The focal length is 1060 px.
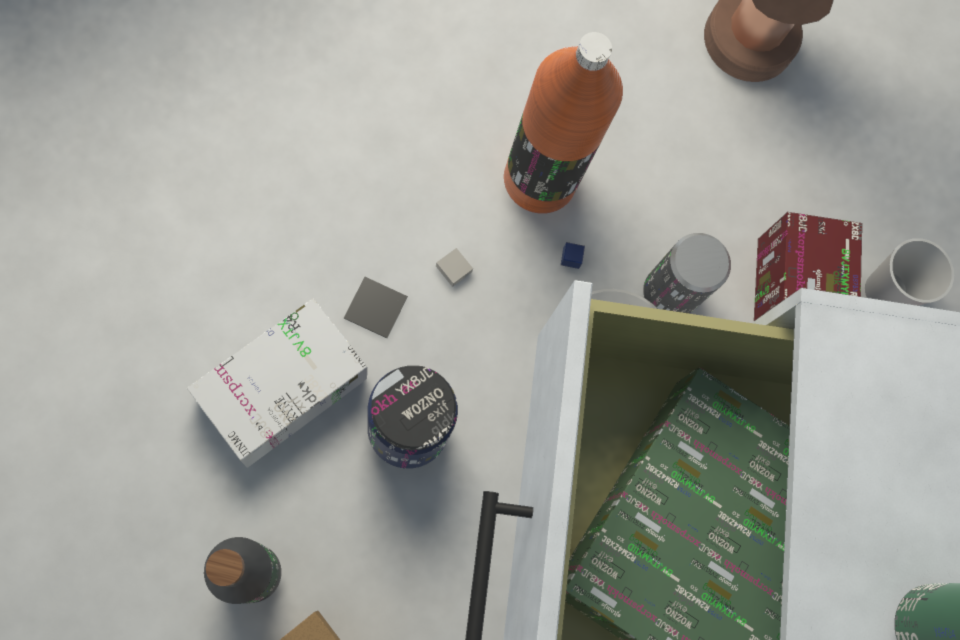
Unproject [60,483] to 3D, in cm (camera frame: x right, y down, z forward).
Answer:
(-43.9, 17.1, 110.7)

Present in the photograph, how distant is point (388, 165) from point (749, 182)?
43.5cm

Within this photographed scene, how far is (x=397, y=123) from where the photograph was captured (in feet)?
4.098

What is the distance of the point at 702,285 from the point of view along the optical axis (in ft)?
3.632

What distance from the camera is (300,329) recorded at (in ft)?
3.639

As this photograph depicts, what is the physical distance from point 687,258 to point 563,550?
536 millimetres

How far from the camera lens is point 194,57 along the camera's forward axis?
124.3 centimetres

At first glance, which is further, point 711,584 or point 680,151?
point 680,151

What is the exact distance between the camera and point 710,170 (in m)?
1.276

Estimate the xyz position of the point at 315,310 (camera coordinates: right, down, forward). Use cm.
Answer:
(-17.3, -1.0, 111.6)

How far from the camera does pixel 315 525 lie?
44.22 inches

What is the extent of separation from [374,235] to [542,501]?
58.6 centimetres

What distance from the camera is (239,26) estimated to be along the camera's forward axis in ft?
4.132

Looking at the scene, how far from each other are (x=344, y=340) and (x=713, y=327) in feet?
1.608

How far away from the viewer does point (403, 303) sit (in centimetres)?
119.1

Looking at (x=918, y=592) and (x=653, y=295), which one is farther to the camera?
(x=653, y=295)

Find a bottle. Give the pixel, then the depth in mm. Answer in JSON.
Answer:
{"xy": [563, 124], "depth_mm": 1014}

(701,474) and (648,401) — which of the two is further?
(648,401)
